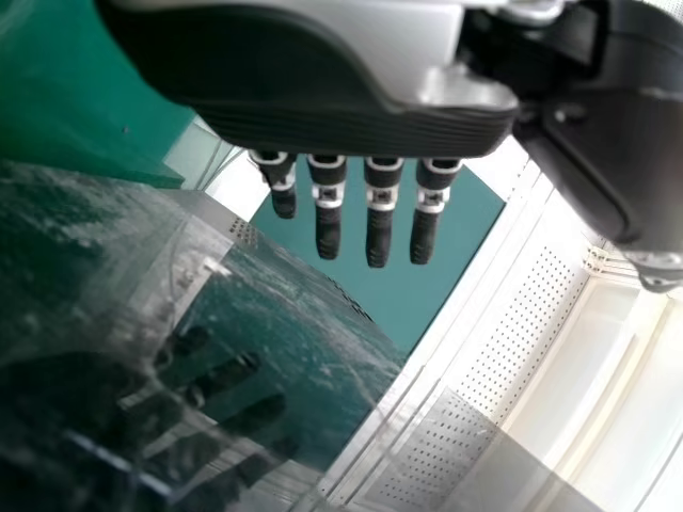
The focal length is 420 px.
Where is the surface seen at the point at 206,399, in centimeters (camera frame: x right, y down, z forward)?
(-3.1, 3.3, 8.4)

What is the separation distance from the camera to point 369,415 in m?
0.143

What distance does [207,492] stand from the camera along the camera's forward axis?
0.056 meters

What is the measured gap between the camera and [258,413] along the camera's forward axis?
0.094 metres

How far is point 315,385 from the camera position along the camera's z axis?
13.9 cm

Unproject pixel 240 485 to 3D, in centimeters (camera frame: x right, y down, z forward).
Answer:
(-1.9, 4.1, 6.3)

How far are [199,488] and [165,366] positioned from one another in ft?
0.116

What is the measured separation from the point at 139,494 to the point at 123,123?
23.3 cm

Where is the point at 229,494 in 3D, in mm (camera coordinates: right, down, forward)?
(-20, 40, 59)

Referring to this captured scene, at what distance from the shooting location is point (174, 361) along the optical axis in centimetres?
9.0

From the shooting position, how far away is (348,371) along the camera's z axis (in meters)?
0.182

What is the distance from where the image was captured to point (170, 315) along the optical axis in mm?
112

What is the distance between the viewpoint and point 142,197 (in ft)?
0.764

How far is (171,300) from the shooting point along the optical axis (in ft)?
0.403
